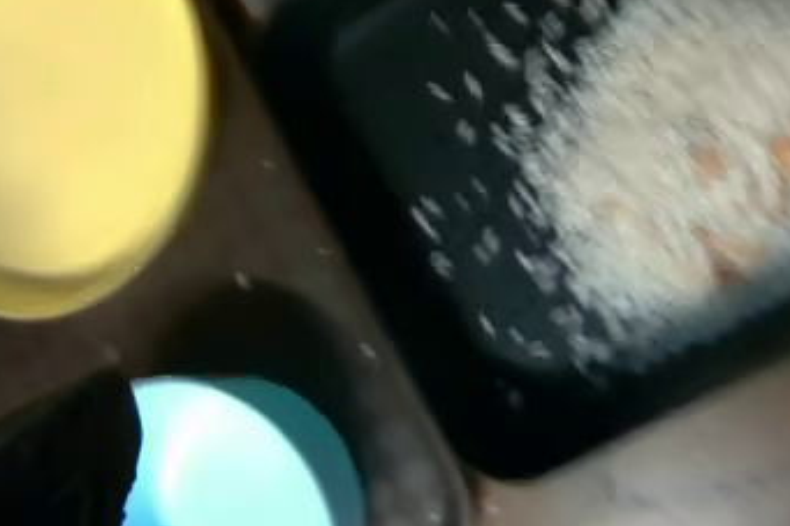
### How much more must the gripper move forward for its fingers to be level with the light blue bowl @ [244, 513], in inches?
5.8 inches in the pointing direction.

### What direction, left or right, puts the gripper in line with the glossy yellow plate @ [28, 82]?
The glossy yellow plate @ [28, 82]? left.

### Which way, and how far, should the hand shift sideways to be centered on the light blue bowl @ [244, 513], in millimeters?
105 millimeters left or so.

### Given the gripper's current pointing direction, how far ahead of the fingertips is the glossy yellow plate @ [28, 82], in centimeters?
It's 24.7 centimeters.

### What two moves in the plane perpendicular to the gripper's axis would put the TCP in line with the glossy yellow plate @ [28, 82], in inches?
It's 8.4 inches left and 1.4 inches down in the gripper's frame.

